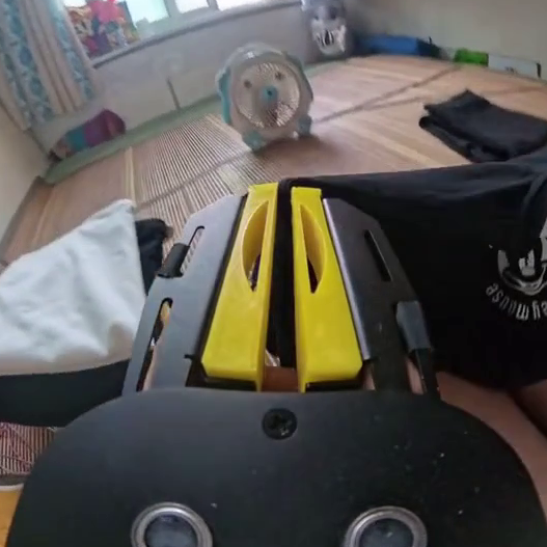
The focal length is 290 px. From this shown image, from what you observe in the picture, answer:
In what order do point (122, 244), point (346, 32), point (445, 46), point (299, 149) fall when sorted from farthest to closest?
1. point (346, 32)
2. point (445, 46)
3. point (299, 149)
4. point (122, 244)

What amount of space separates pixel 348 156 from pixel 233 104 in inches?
17.37

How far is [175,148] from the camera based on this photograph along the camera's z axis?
125.1cm

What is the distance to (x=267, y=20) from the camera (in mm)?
1594

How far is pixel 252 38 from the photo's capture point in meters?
1.64

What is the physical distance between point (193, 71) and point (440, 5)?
1.78m

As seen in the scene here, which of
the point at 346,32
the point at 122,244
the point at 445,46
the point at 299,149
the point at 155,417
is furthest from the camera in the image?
the point at 346,32

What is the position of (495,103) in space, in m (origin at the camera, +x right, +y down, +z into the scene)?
(0.909, -0.628, 0.823)

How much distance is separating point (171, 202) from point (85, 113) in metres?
1.36

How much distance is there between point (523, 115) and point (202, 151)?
49.67 inches

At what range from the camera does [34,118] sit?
52.06 inches

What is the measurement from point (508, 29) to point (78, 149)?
2.88 meters

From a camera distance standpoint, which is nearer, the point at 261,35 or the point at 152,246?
the point at 152,246

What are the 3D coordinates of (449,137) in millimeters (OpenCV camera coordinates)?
(556, -396, 735)

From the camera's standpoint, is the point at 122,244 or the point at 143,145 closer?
the point at 122,244

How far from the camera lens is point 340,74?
145.4 cm

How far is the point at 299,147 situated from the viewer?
95.0 centimetres

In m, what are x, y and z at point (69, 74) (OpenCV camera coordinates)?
(-1.287, -1.114, 1.230)

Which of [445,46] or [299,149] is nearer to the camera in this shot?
[299,149]

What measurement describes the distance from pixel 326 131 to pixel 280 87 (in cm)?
23.9

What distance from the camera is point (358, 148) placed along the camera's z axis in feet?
2.81

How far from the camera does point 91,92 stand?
1.41 meters

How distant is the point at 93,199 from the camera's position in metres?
1.10
